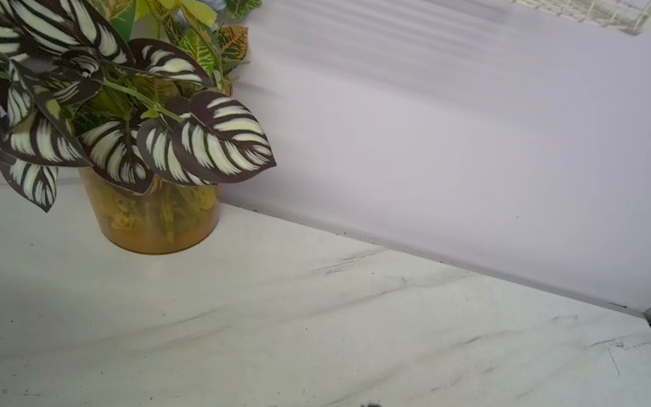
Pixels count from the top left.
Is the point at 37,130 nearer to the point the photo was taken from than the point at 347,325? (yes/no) yes
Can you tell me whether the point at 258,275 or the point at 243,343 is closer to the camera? the point at 243,343
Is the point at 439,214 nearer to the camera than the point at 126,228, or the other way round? the point at 126,228
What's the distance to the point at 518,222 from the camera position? about 48.8 centimetres
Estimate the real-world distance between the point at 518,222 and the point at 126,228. about 51.2 centimetres
